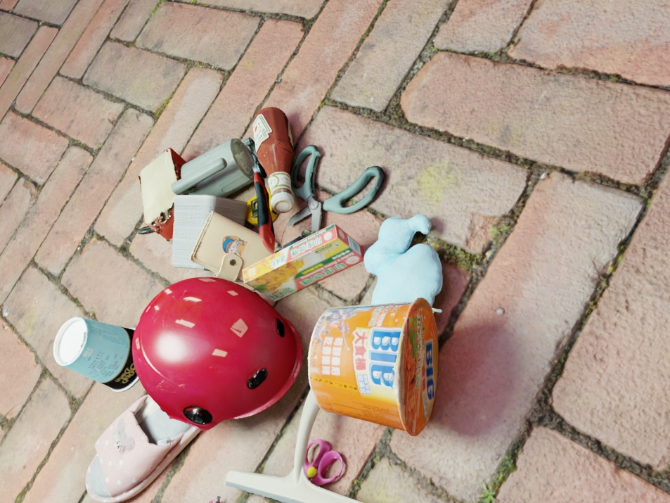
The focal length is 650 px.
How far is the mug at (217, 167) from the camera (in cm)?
106.2
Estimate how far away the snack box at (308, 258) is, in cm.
90.3
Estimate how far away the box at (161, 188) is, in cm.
112.6
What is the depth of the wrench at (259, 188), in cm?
98.1
